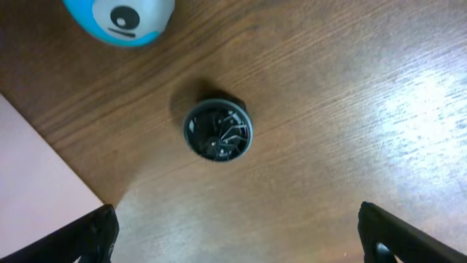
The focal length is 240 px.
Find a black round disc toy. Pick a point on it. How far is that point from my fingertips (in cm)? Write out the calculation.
Where the fingertips would meet: at (230, 217), depth: about 9.5 cm
Black round disc toy: at (217, 125), depth: about 17.2 cm
Ahead = object depth - fingertip depth = 17.2 - 9.5 = 7.7 cm
Right of the fingertips: about -1.0 cm
Down from the fingertips: about -3.9 cm
Straight-line distance = sqrt(ahead^2 + right^2 + down^2) = sqrt(7.7^2 + (-1.0)^2 + (-3.9)^2) = 8.7 cm
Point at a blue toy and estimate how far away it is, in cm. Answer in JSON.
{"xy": [125, 22], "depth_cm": 12.1}
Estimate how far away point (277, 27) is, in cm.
16.2
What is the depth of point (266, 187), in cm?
22.2
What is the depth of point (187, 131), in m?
0.179
